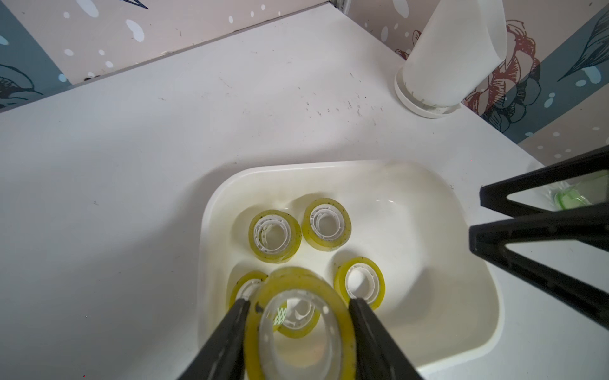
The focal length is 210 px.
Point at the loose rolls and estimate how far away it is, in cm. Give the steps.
Position in the image: (275, 235)
Endpoints: (248, 236), (301, 236)
Span in the image = 301 - 248 = 53 px
Actual span: about 5.1 cm
Depth = focal length * actual span / span in the image = 210 * 5.1 / 53 = 20.2 cm
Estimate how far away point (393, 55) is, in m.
0.44
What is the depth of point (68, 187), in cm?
23.0
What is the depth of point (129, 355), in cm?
17.7
